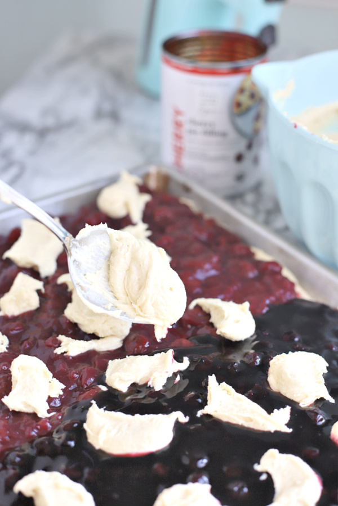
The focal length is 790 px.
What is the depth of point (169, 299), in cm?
42.0
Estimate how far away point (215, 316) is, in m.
0.447
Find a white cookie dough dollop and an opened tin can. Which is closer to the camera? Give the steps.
White cookie dough dollop: pixel (145, 281), depth ≈ 42.3 cm
Opened tin can: pixel (213, 109), depth ≈ 53.4 cm
Compare the depths: 42.3 < 53.4
Answer: white cookie dough dollop
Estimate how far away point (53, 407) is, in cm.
40.8
